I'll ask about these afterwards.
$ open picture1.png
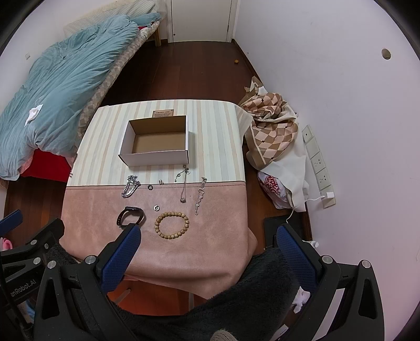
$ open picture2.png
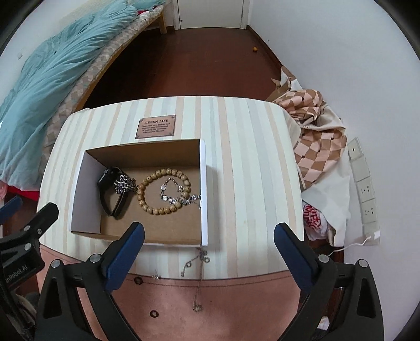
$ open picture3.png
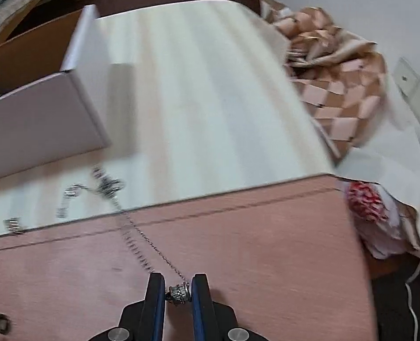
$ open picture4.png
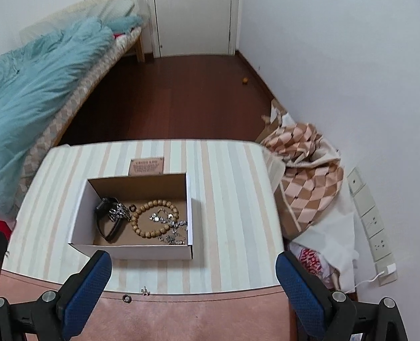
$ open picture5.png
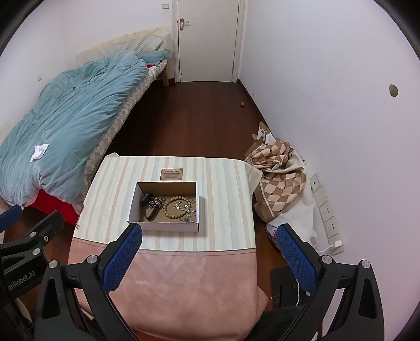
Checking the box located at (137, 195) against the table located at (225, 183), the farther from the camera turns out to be the table.
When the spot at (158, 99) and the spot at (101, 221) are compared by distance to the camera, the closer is the spot at (101, 221).
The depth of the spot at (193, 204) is 47 centimeters.
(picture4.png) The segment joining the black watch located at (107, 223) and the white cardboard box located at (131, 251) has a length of 11 centimeters.
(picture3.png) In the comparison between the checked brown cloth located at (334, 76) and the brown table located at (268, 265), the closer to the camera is the brown table.
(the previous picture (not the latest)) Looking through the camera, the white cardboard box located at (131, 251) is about 25 centimeters away.
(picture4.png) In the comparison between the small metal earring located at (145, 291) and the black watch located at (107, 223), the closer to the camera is the small metal earring.
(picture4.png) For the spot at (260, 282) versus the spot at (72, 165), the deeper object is the spot at (72, 165).
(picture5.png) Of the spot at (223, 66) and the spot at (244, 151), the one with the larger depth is the spot at (223, 66).
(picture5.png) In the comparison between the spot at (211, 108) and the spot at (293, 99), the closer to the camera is the spot at (293, 99).
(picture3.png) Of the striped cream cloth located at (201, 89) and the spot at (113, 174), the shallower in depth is the spot at (113, 174).
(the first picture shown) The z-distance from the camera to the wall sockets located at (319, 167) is 67 centimeters.
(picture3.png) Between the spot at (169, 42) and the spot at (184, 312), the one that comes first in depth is the spot at (184, 312).
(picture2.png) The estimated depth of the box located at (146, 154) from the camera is 21 centimeters.
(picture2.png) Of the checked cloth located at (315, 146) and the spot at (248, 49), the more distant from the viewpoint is the spot at (248, 49).
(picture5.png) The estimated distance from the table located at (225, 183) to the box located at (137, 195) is 28 centimeters.
